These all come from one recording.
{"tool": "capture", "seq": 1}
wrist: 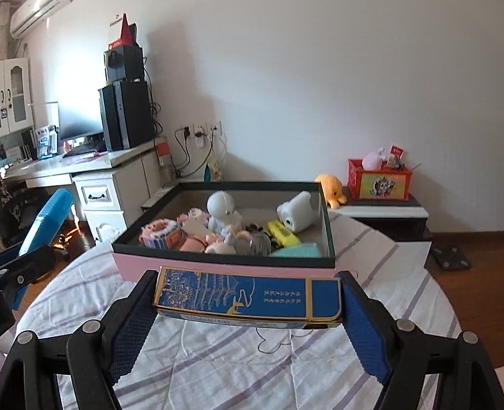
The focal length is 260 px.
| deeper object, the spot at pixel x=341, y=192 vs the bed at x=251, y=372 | The spot at pixel x=341, y=192. |
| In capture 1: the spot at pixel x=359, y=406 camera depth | 0.146 meters. |
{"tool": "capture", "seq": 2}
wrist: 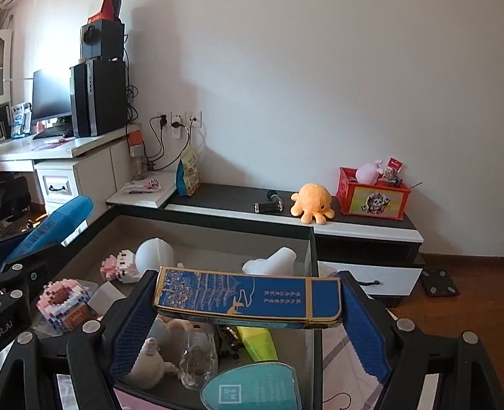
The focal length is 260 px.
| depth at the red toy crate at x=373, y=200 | 1.092 meters. |
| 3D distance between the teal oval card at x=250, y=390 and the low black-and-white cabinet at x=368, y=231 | 1.009 meters. |
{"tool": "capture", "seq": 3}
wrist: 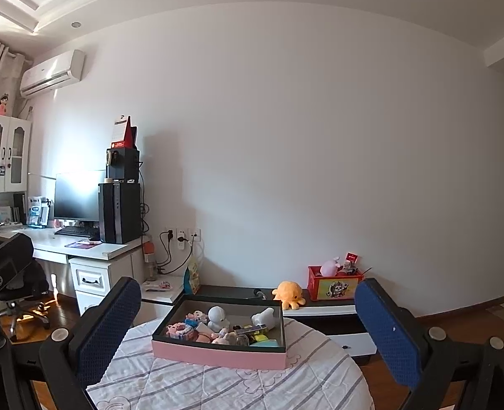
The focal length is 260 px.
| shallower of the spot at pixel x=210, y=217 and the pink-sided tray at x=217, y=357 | The pink-sided tray at x=217, y=357. |
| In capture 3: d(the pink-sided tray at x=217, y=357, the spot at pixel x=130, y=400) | 0.202 meters. |
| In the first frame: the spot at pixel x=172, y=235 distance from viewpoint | 0.327 meters. |
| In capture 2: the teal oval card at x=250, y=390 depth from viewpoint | 0.145 meters. |
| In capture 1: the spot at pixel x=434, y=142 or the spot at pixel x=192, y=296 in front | The spot at pixel x=192, y=296. |
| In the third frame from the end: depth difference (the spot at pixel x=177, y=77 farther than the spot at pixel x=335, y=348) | 1.150 meters. |
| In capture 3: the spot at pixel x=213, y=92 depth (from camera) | 1.674 meters. |
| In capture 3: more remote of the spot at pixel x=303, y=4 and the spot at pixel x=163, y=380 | The spot at pixel x=303, y=4. |
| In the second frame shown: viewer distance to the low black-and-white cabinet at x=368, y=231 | 1.021 meters. |
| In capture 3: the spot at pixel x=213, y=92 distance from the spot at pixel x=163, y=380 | 1.717 meters. |
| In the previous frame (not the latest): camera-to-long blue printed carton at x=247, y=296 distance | 0.098 meters. |
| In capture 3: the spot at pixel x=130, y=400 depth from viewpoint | 0.310 meters. |
